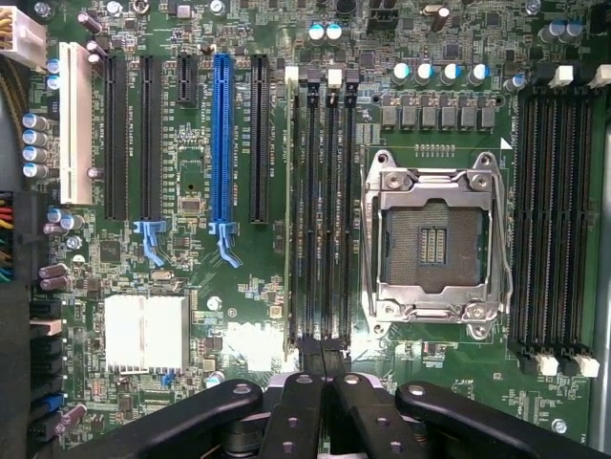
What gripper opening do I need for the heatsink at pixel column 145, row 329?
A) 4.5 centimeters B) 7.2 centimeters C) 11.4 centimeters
A
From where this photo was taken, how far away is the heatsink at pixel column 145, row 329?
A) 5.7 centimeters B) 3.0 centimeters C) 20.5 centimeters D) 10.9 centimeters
C
